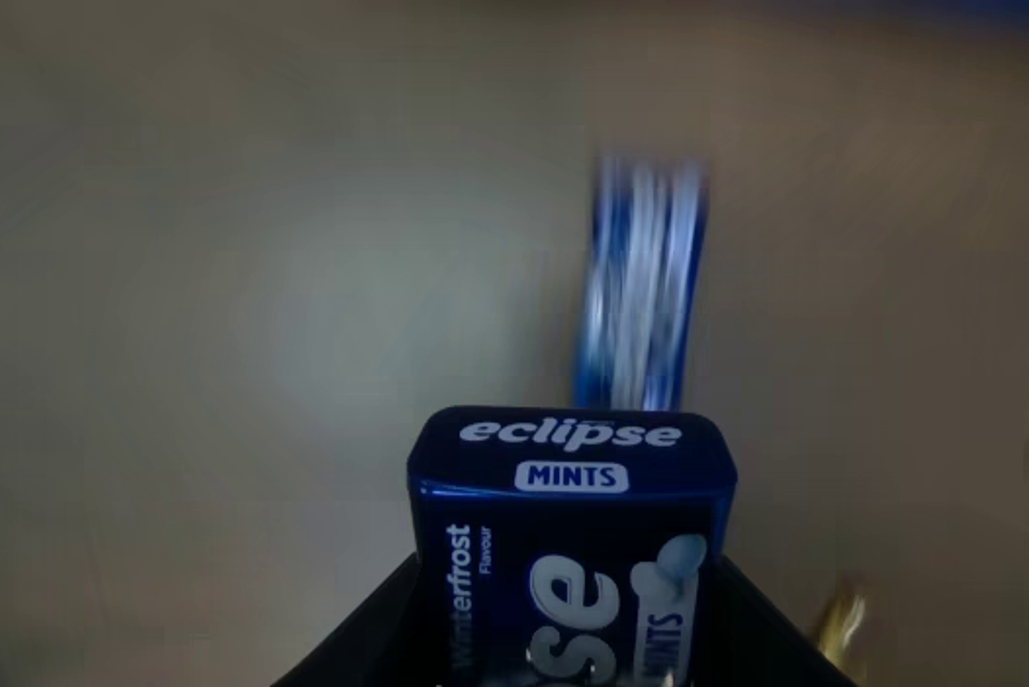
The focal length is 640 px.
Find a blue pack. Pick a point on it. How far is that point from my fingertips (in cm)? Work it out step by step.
Where the fingertips would meet: pixel (583, 555), depth ≈ 9.9 cm
Blue pack: pixel (570, 500), depth ≈ 7.2 cm
Ahead = object depth - fingertip depth = 7.2 - 9.9 = -2.7 cm
Right of the fingertips ≈ -0.2 cm
Down from the fingertips ≈ -1.5 cm
Distance = √(ahead² + right² + down²) = √((-2.7)² + (-0.2)² + (-1.5)²) = 3.1 cm
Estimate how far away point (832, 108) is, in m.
0.211
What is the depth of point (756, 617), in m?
0.072
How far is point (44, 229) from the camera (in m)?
0.202
